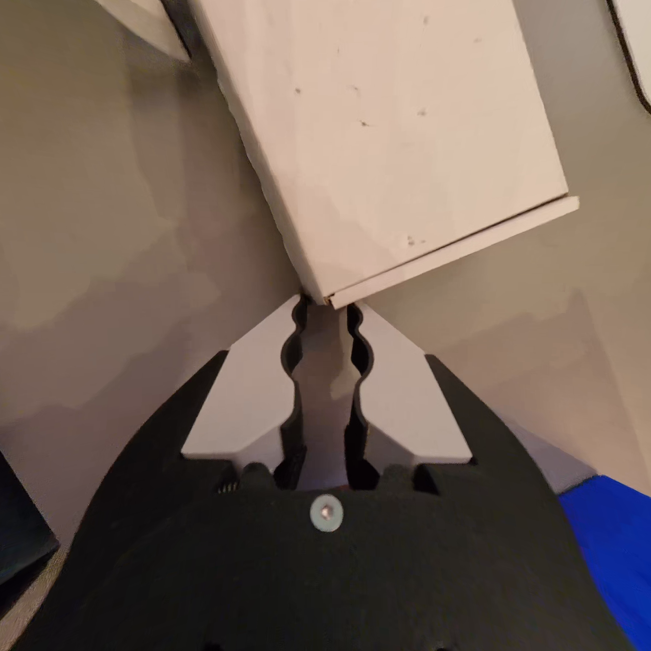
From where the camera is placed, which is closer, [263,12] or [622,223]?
[263,12]

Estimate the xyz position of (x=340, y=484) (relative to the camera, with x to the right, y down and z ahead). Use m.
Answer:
(0.009, 0.098, 0.169)

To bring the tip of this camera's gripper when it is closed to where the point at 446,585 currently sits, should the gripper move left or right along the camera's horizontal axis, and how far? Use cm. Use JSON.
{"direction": "right", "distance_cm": 1.8}

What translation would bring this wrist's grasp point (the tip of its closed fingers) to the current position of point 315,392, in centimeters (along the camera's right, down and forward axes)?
(-0.6, 5.5, 1.1)

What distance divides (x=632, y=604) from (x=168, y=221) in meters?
0.280

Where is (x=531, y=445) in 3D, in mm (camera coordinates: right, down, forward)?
(132, 77, 175)

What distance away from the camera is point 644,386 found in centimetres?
17.6

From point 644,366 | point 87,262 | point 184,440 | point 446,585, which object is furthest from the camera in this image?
point 644,366

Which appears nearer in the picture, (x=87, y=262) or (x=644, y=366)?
(x=87, y=262)

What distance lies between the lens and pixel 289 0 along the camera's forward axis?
9.3 cm

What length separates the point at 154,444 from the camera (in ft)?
0.213

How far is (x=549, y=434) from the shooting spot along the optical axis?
0.574 feet

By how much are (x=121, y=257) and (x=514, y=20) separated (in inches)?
7.84

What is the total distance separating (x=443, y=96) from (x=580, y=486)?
0.237 metres

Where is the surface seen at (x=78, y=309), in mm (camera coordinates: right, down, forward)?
(-135, -9, 150)

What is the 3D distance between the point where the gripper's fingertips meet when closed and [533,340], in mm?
131

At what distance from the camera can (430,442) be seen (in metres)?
0.066

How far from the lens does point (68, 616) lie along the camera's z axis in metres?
0.041

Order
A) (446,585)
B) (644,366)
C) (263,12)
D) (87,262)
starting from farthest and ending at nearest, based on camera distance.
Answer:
1. (644,366)
2. (87,262)
3. (263,12)
4. (446,585)

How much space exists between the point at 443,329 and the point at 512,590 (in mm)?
136

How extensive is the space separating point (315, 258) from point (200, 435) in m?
0.069

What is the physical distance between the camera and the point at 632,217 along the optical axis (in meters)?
0.165

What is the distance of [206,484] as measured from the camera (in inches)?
2.26

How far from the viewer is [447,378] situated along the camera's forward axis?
0.276 ft

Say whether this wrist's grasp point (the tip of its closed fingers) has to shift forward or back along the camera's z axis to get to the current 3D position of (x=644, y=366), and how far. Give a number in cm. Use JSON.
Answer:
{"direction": "forward", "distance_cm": 2.2}

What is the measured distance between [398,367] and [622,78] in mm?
224

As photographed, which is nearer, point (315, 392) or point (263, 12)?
point (263, 12)
